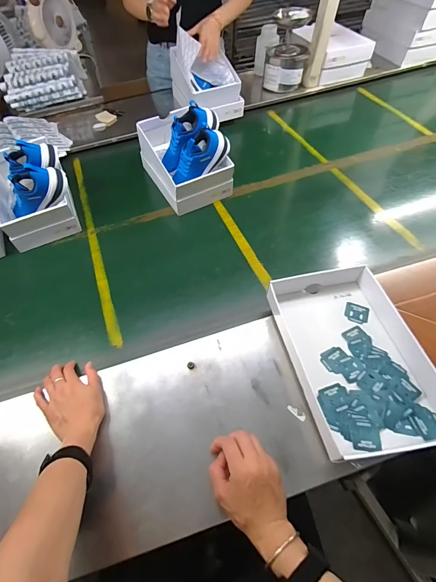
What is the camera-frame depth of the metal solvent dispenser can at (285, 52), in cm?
104.7
